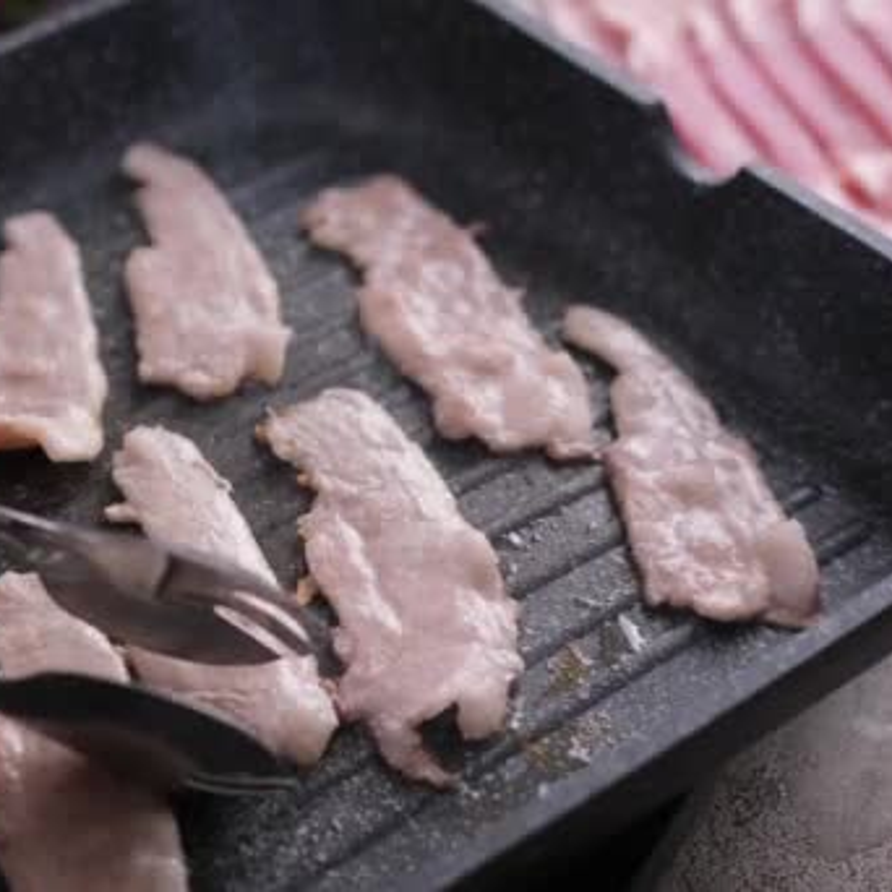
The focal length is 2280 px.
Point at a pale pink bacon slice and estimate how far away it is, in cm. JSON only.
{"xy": [400, 577], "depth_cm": 54.0}
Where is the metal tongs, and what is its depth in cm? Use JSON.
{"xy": [100, 567], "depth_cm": 47.0}
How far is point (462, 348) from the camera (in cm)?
59.8
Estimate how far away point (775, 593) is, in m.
0.532
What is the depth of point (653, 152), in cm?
60.7
